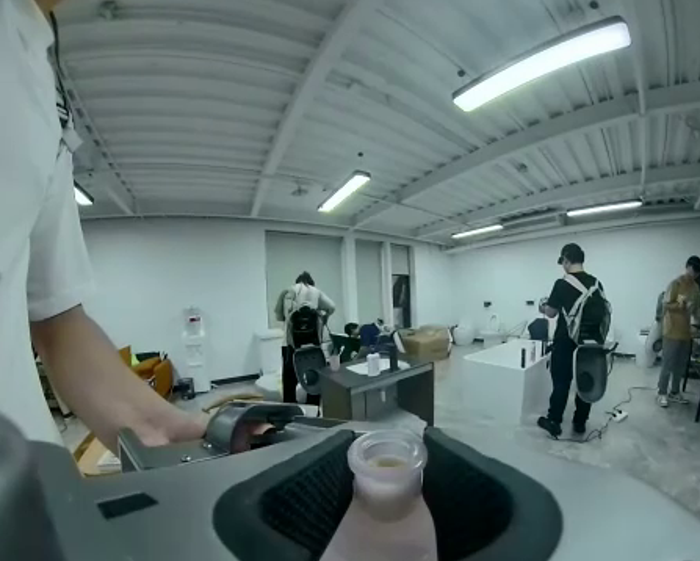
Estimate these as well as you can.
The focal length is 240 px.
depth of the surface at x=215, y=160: 258.1 cm
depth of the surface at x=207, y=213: 363.7 cm
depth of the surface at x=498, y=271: 510.2 cm
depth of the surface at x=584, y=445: 105.5 cm
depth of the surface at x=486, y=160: 228.7 cm
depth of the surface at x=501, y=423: 173.1 cm
